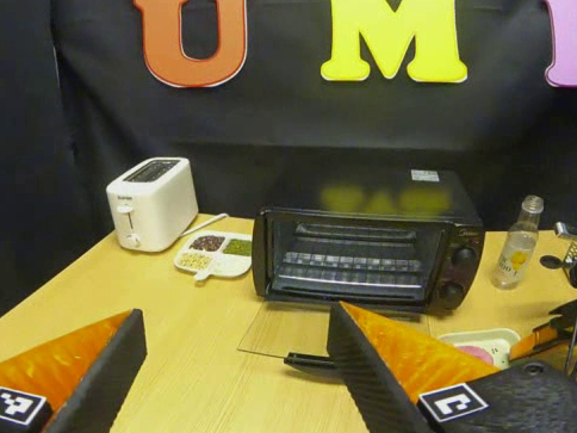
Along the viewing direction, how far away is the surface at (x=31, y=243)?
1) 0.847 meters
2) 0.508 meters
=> 1
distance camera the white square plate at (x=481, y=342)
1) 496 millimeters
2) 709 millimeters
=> 1
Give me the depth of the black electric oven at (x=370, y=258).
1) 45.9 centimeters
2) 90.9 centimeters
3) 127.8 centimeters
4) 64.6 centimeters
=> 4
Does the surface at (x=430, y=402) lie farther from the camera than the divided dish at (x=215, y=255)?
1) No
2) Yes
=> 1
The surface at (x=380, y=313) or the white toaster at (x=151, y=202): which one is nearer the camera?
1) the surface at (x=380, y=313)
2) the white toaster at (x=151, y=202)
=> 1
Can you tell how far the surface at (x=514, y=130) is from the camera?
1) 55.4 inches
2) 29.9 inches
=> 2
